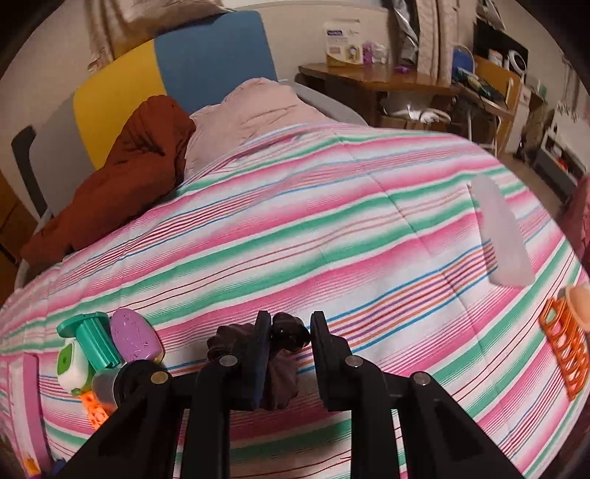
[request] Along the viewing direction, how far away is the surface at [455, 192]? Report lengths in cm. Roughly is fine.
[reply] Around 22 centimetres.
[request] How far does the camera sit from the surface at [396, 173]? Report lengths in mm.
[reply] Roughly 250 millimetres from the viewpoint.
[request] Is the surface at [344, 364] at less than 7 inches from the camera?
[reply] Yes.
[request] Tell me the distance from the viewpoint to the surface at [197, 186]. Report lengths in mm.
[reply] Estimated at 287 millimetres.
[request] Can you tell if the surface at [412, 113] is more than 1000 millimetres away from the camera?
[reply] No.
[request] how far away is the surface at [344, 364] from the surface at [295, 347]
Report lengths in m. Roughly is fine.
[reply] Approximately 0.05 metres.
